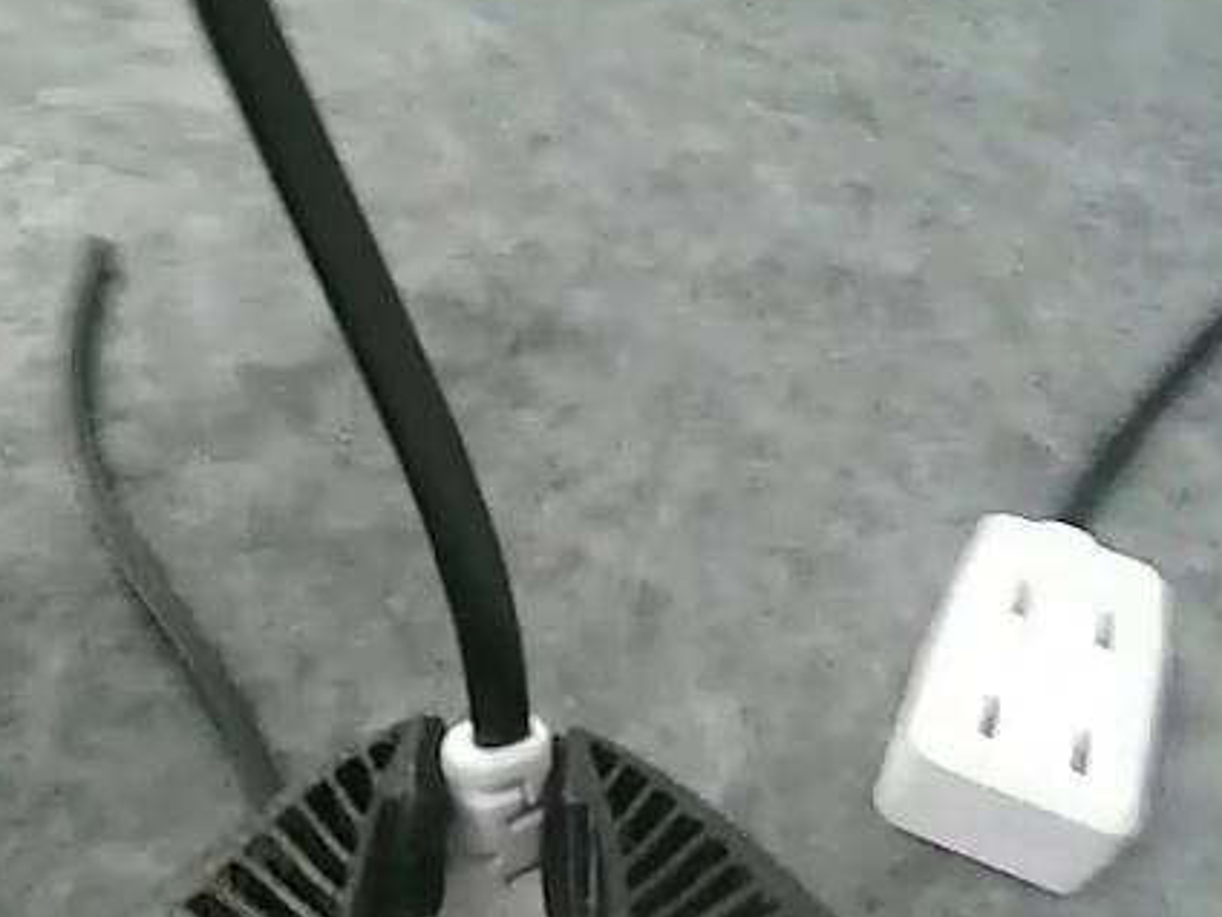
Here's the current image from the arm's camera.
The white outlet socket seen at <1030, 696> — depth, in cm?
Approximately 17.0 cm
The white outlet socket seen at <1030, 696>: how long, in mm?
Approximately 50 mm
